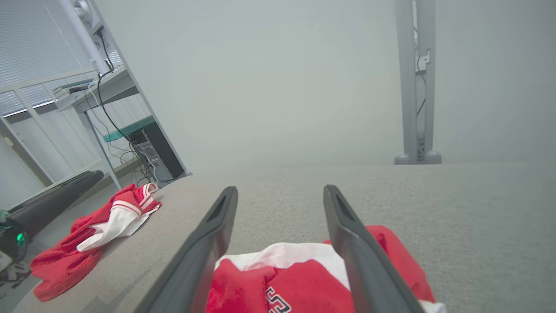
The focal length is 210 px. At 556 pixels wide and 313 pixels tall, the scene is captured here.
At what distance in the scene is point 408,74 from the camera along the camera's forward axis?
518 millimetres

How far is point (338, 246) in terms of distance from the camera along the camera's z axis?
8.4 centimetres

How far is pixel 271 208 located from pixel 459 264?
237 mm

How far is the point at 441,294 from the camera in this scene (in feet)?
0.550

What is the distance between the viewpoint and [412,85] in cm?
52.6

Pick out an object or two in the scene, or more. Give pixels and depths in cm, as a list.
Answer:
- garment (304, 278): 15.5 cm

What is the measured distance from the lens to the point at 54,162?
1974 mm

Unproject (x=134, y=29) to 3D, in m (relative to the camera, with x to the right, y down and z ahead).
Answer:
(-0.543, -0.541, 0.790)

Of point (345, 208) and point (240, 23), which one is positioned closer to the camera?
point (345, 208)

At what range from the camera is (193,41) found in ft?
2.342

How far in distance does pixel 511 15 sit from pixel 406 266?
0.575m

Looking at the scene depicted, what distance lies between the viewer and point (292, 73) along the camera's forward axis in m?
0.634

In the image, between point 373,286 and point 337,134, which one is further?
point 337,134

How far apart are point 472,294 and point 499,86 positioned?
52.6 centimetres

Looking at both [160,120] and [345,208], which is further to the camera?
[160,120]

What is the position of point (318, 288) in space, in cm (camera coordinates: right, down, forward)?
(2.8, 8.1, 14.7)

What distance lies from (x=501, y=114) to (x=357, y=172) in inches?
16.11

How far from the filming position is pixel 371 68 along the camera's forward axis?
1.780 feet
